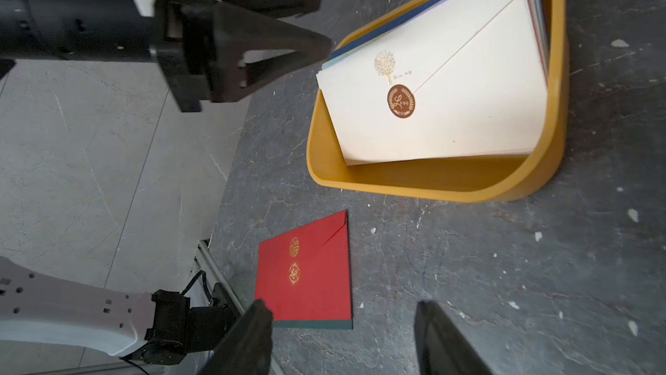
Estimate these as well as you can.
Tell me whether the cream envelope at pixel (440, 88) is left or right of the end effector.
Should be right.
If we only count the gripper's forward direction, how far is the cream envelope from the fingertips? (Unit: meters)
I'd say 0.158 metres.
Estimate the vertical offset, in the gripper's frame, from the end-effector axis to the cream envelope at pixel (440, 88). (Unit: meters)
The gripper should go 0.027 metres up.
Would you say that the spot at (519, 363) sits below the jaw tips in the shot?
Yes.
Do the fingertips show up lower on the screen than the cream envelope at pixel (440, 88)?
Yes.
